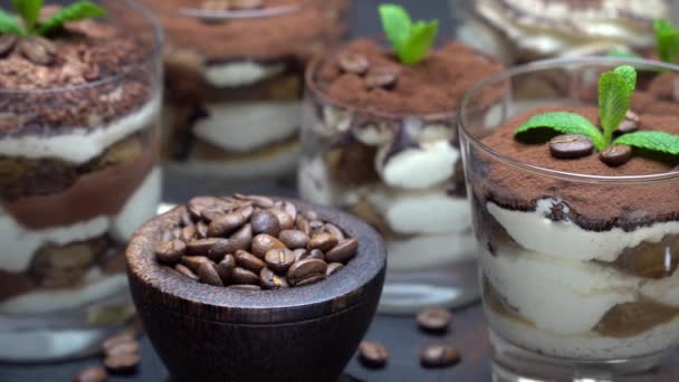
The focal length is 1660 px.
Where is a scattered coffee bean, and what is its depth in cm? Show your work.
Location: (439, 356)
Edge pixels: (420, 357), (459, 354)
Size in pixels = √((459 − 420)² + (357 − 354)²) = 39 px
Actual size ≈ 1.2 cm
Distance = focal length × actual size ÷ size in pixels = 1660 × 1.2 ÷ 39 = 51.1 cm
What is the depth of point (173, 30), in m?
0.572
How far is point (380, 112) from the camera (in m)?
0.508
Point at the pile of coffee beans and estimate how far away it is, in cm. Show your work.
Location: (254, 244)
Edge pixels: (162, 239), (356, 250)
Size in pixels = √((356 − 162)² + (250 − 239)²) = 194 px
Actual size ≈ 5.3 cm
Distance = focal length × actual size ÷ size in pixels = 1660 × 5.3 ÷ 194 = 45.4 cm
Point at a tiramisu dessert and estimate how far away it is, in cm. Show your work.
Location: (394, 146)
Edge pixels: (381, 8), (419, 307)
Size in pixels = √((419 − 381)² + (307 − 8)²) = 301 px
Actual size ≈ 9.4 cm
Distance = focal length × actual size ÷ size in pixels = 1660 × 9.4 ÷ 301 = 51.8 cm
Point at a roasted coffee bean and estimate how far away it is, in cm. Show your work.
Location: (571, 146)
Edge pixels: (550, 146), (593, 145)
Size in pixels = √((593 − 550)² + (146 − 145)²) = 43 px
Actual size ≈ 1.2 cm
Distance = focal length × actual size ÷ size in pixels = 1660 × 1.2 ÷ 43 = 46.3 cm
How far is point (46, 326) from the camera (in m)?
0.504
